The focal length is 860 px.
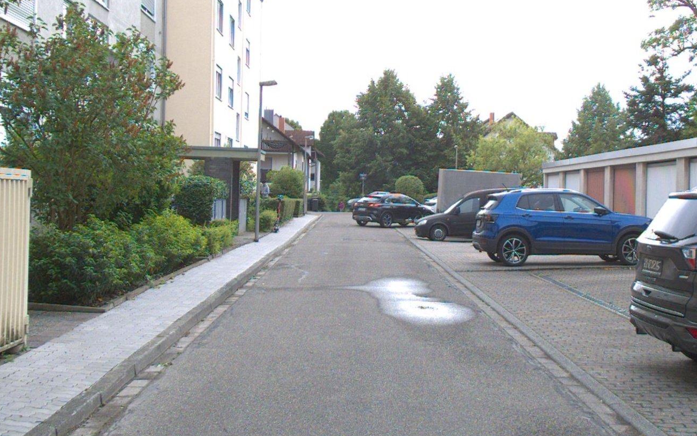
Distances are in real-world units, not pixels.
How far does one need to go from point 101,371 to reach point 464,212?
24027 millimetres

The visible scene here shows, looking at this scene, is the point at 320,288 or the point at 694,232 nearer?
the point at 694,232

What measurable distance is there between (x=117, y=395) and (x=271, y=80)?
19122 mm

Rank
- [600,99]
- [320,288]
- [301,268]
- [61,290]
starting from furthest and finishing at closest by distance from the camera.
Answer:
1. [600,99]
2. [301,268]
3. [320,288]
4. [61,290]

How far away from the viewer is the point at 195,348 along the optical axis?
886 cm

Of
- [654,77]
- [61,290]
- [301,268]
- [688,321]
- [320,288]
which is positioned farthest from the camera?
[654,77]

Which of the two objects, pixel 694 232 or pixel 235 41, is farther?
pixel 235 41

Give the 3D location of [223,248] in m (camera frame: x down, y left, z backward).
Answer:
(0.66, 2.88, -20.01)

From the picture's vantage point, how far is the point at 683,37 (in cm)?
4151

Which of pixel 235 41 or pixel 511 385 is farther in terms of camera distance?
pixel 235 41

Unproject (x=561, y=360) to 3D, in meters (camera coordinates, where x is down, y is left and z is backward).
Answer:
(1.28, -2.02, -8.17)

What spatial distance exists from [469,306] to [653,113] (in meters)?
31.6

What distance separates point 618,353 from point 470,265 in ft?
32.3

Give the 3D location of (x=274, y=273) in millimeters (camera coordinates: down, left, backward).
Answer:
(1021, 1419, -16662)

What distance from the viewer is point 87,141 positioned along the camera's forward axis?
11781 millimetres

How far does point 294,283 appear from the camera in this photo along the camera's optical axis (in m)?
15.0

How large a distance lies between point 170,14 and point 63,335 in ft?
93.4

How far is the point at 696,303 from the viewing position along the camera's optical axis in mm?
6863

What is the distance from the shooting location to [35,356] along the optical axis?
764 cm

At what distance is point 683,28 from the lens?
42520 mm

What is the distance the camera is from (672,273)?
7180mm

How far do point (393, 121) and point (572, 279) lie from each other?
2149 inches

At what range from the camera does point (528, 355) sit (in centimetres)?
839
